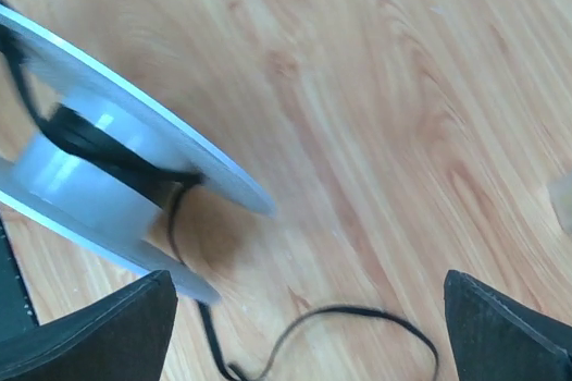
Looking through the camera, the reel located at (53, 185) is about 229 millimetres away.
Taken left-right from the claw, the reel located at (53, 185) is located 121 millimetres to the left.
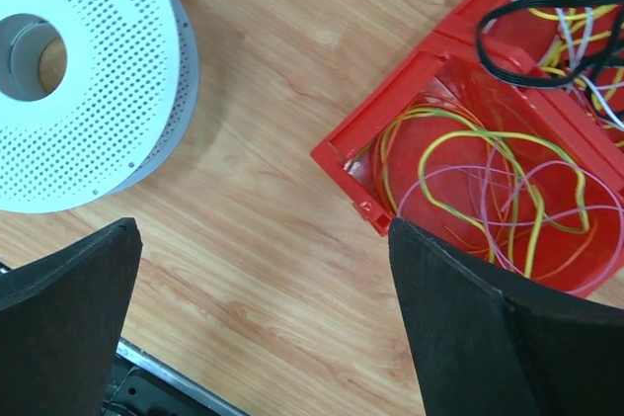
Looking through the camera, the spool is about 270 millimetres away.
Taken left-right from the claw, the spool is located 143 millimetres to the left.
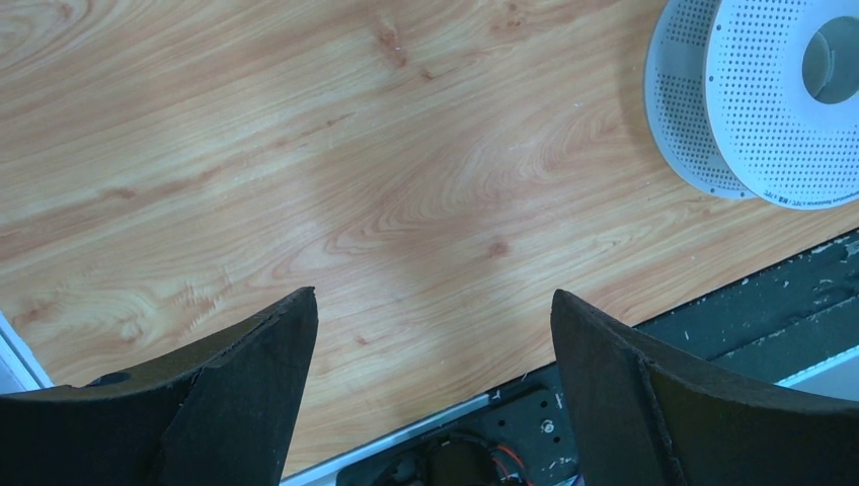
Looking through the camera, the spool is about 280 millimetres away.
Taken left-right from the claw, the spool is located 205 millimetres to the right.
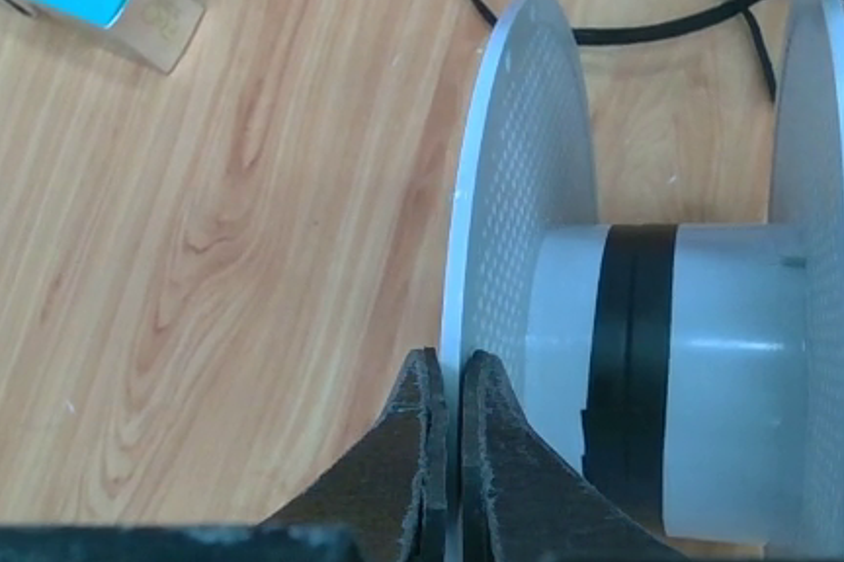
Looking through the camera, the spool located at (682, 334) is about 176 millimetres away.
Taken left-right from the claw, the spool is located 47 millimetres to the right.
